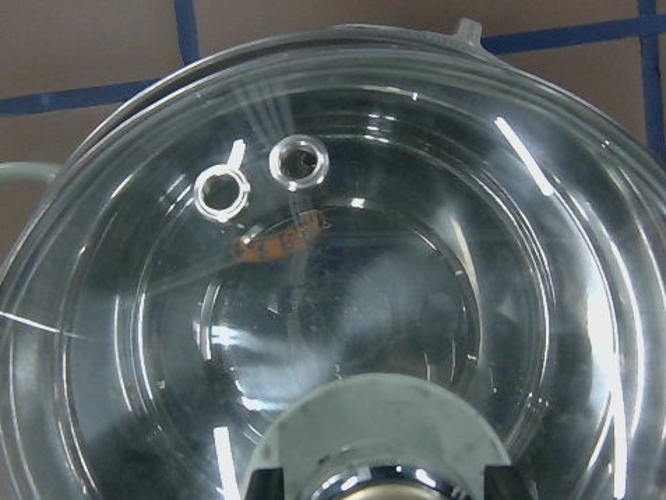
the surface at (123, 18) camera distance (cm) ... 34.2
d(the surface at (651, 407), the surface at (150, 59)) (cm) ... 28.4
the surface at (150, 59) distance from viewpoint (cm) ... 34.4
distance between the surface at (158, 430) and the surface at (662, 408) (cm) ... 18.6
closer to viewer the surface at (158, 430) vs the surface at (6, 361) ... surface at (6, 361)
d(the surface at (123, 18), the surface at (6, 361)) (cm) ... 21.1
